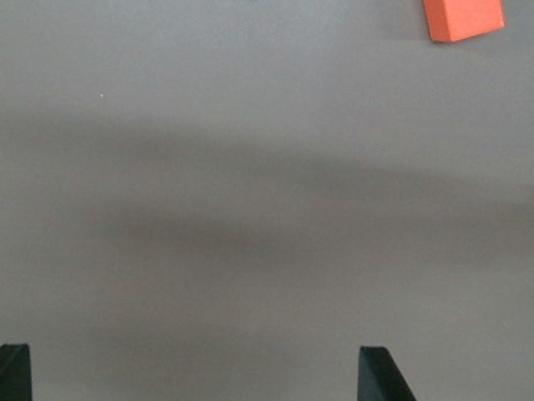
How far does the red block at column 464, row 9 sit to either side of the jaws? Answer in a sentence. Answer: Measured left/right from the fingertips, the red block at column 464, row 9 sits 21.1 centimeters right.
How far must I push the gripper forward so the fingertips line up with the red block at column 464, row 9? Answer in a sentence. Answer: In the pointing direction, the distance still to close between the jaws and the red block at column 464, row 9 is 32.9 centimeters.
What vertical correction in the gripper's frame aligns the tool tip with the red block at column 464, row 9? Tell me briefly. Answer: The gripper should go 15.4 centimeters up.
